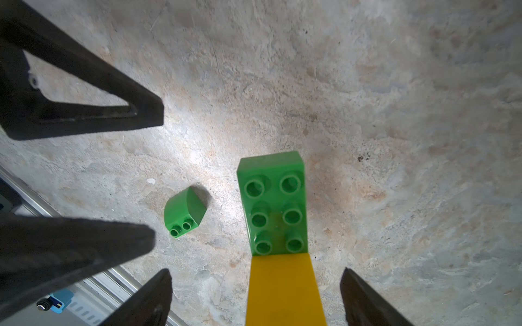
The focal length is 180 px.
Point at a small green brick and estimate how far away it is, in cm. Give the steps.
Position in the image: (185, 209)
Opposite edges: (173, 196), (193, 229)
Apparent span = √((193 - 173)² + (229 - 196)²) = 39 px
Actual span ≈ 4.1 cm
Distance from the camera = focal length × actual span / apparent span = 180 × 4.1 / 39 = 18.9 cm
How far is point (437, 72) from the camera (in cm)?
14.9
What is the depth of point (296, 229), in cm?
10.1
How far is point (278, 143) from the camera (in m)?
0.178
